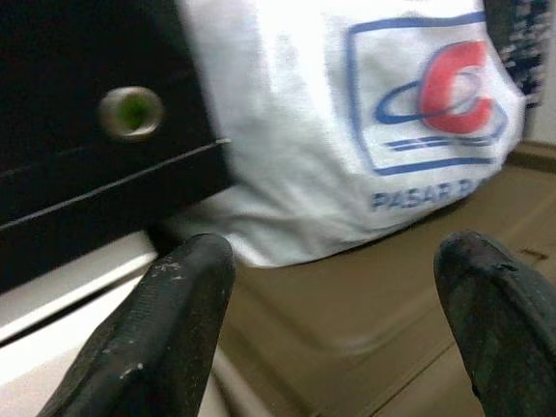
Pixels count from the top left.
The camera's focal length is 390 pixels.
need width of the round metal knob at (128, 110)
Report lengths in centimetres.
3.1cm
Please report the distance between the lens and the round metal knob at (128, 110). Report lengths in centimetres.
19.8cm
